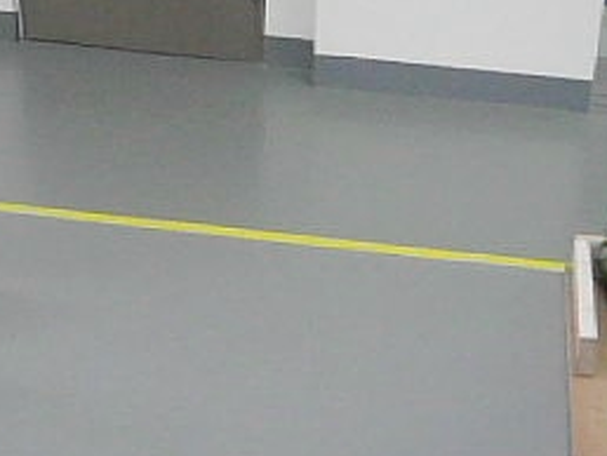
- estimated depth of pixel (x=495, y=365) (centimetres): 218
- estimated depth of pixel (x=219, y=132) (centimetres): 357
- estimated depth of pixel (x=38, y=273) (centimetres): 253
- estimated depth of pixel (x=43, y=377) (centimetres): 210
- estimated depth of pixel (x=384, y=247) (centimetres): 272
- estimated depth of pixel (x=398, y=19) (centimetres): 402
